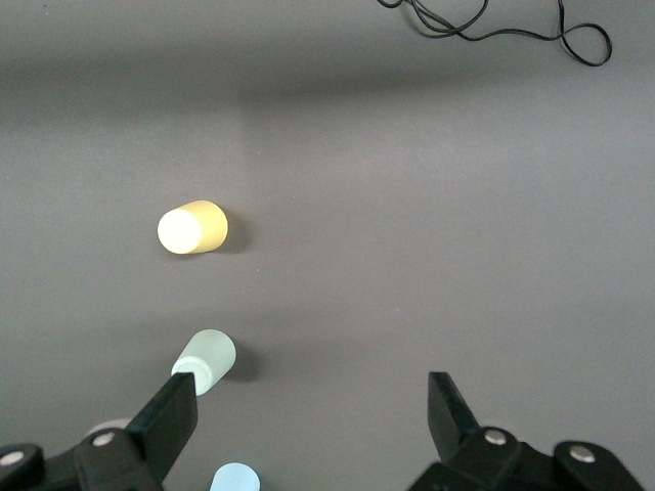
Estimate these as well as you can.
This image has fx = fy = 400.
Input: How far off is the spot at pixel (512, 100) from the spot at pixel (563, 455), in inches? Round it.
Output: 22in.
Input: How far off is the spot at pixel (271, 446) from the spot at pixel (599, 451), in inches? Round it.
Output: 24in.
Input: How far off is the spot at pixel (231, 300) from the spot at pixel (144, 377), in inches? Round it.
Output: 7in.
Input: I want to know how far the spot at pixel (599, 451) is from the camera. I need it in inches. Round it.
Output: 4in.
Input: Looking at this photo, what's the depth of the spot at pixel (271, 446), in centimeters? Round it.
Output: 63cm.
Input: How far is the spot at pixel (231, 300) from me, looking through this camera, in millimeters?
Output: 596mm.
